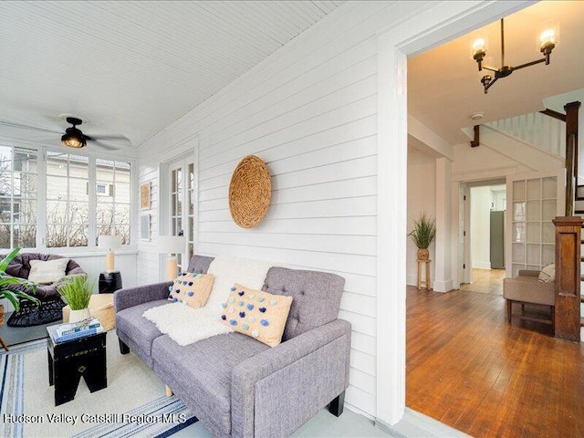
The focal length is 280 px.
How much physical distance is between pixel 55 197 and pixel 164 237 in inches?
108

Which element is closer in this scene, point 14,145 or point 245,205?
point 245,205

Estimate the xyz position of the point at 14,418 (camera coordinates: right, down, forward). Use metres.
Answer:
(-1.84, 1.32, 1.87)

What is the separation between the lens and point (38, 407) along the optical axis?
1973 millimetres

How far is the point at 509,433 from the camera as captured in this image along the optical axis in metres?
1.70

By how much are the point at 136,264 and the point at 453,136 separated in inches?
254

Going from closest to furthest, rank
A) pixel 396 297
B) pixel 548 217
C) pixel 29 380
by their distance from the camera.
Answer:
1. pixel 396 297
2. pixel 29 380
3. pixel 548 217

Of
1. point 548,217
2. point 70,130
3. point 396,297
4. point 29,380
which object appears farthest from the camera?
point 548,217

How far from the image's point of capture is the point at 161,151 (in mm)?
4684

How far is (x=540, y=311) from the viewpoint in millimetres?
4078

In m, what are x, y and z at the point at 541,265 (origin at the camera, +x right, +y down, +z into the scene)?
(4.23, 0.78, 4.79)

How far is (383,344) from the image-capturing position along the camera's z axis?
1738 mm

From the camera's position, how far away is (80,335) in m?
2.07

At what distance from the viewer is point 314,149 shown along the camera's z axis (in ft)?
7.38

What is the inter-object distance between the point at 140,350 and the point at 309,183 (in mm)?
1897

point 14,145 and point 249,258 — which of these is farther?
point 14,145

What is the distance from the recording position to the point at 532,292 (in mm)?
3439

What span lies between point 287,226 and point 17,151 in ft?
16.0

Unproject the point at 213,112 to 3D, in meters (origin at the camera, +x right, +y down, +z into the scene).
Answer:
(-0.97, -1.31, 3.46)

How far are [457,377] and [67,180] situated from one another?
6146 millimetres

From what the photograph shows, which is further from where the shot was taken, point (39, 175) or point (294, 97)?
point (39, 175)

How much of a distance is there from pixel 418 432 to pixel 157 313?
2.08 meters

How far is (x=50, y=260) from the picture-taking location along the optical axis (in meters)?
4.28
